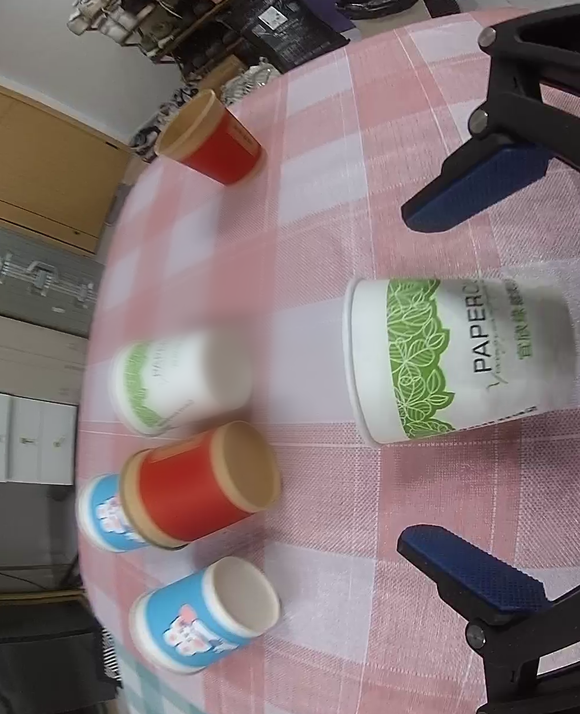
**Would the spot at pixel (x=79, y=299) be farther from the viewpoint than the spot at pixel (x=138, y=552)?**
yes

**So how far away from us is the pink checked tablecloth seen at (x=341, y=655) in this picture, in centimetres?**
15.3 cm

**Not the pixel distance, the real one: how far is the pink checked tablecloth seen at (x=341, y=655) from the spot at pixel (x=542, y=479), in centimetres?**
15.4 cm

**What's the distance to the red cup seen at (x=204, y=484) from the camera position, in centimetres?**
17.3 cm

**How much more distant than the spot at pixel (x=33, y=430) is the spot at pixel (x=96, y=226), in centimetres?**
77.7 cm

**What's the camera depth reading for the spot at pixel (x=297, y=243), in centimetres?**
24.5 cm

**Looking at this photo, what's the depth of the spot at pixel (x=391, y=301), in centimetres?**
12.2 cm

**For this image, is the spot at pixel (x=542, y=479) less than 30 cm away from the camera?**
yes

